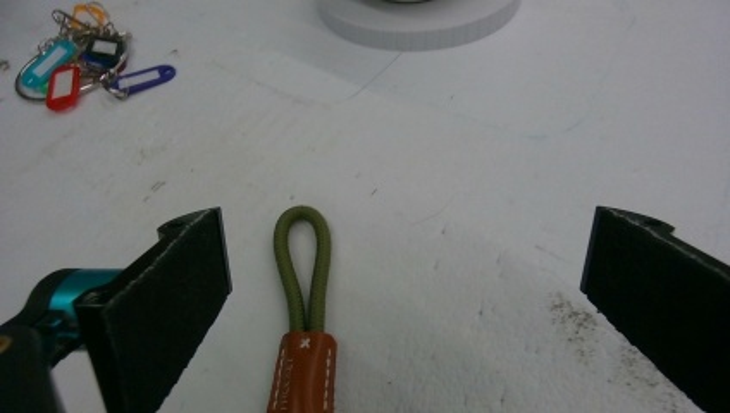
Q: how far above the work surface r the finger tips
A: The drop is 62 millimeters.
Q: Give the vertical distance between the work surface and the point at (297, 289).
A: It's 0 millimeters up.
